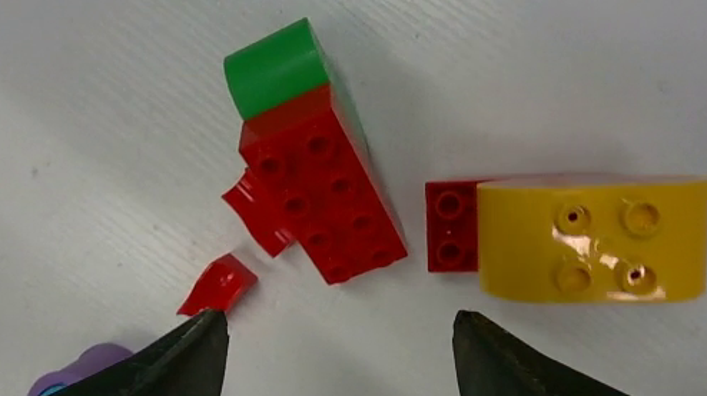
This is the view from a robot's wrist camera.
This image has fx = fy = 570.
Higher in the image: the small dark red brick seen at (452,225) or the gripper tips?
The small dark red brick seen at (452,225)
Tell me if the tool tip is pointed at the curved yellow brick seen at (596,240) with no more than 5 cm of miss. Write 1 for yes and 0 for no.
0
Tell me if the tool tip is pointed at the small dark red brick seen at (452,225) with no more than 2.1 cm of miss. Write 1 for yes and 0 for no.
0
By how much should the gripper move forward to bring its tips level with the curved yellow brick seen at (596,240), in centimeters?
Approx. 1.4 cm
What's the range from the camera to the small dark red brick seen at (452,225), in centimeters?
Approx. 18.8 cm
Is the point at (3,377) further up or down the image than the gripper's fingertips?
Down
